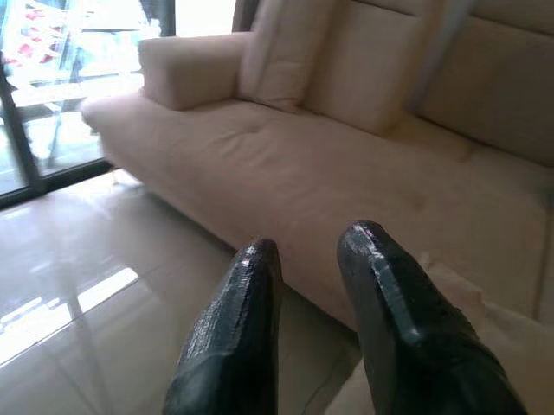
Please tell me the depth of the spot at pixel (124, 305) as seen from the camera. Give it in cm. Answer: around 89.9cm
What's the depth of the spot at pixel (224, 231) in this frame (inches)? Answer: around 35.4in
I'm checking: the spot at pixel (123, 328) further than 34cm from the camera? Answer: yes
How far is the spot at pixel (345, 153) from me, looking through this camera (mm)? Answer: around 987mm
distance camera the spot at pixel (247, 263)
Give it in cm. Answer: around 7.9cm
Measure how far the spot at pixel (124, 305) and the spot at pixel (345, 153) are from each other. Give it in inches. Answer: around 28.5in
